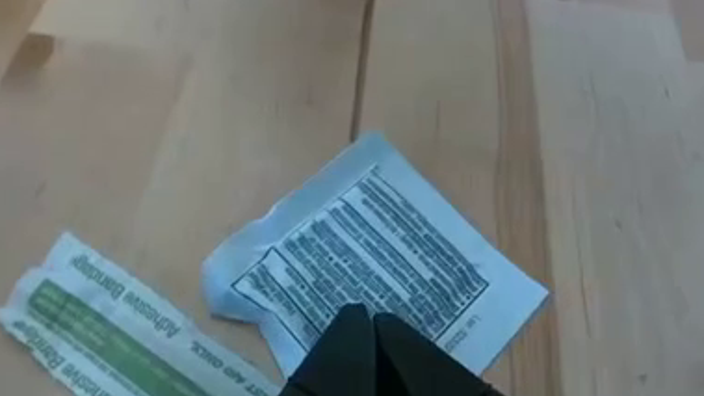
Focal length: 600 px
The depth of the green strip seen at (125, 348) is 11 cm.
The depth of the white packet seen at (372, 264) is 12 cm.
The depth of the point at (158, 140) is 13 cm.
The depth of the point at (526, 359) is 11 cm.
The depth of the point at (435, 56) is 16 cm.
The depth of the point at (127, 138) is 13 cm.
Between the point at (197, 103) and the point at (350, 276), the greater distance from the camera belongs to the point at (197, 103).
